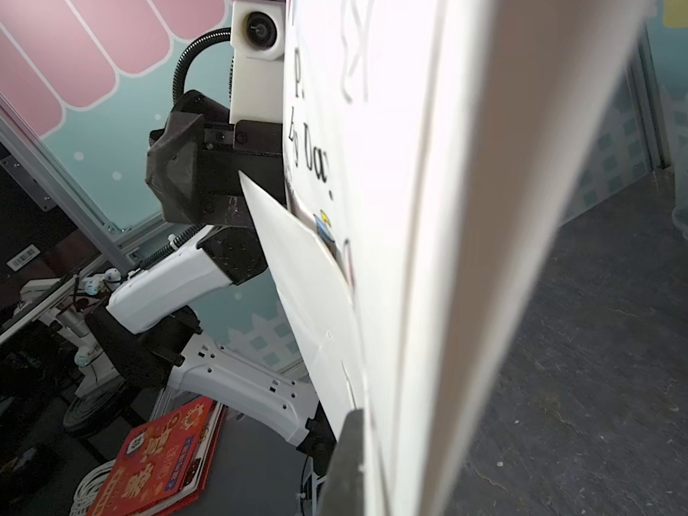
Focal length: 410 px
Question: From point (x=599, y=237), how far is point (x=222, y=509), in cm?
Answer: 82.2 cm.

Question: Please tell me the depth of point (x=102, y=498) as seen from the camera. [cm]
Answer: 90.9 cm.

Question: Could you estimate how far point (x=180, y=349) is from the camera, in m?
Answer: 0.555 m.

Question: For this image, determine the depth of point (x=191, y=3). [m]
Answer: 0.627 m.

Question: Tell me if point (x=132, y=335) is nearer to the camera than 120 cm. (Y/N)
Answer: Y.

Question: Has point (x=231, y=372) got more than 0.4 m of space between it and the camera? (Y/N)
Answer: Y.

